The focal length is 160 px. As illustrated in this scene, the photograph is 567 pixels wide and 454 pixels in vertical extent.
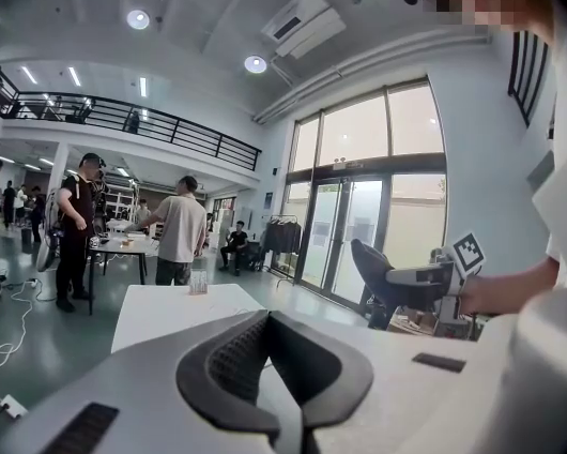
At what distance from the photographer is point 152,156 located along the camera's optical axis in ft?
9.426

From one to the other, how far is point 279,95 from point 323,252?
4.792 metres

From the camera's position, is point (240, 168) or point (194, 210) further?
point (240, 168)

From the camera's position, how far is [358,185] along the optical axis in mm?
2987

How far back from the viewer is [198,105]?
3.534m

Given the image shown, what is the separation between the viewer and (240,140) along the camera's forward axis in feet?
15.012

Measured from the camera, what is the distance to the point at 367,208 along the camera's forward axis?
2.798 meters

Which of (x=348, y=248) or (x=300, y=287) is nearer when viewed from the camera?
(x=348, y=248)

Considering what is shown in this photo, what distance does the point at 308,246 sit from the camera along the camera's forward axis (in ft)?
11.830

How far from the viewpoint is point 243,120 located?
4.585 m

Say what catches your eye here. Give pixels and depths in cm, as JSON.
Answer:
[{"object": "table", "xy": [174, 307], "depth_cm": 60.8}]

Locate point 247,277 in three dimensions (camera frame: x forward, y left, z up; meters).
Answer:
(3.437, 0.794, -1.144)

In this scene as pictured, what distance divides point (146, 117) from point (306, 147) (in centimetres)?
419.9

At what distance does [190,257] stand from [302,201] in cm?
302.7

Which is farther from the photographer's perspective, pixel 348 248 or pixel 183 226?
pixel 348 248

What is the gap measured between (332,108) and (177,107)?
405.9 centimetres

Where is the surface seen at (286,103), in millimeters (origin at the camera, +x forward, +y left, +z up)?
(3855, -139, 3419)

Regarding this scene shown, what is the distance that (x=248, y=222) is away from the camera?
491.9cm
